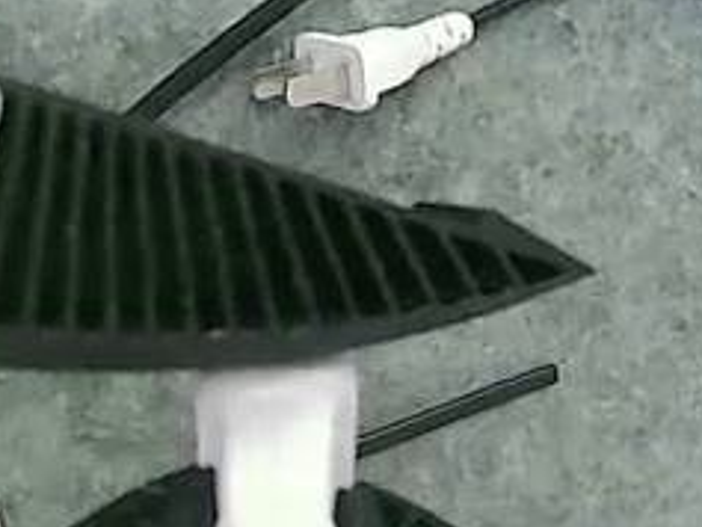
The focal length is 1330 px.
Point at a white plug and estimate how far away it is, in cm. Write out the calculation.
Position in the image: (345, 72)
Edge pixels: (257, 83), (447, 56)
Span in pixels = sqrt((447 - 257)^2 + (83 - 56)^2) = 192 px
Real span ≈ 4.2 cm
Depth = focal length * real span / span in pixels = 1330 * 4.2 / 192 = 29.1 cm
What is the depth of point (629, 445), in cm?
31.9
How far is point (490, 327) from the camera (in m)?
0.303
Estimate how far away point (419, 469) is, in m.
0.296
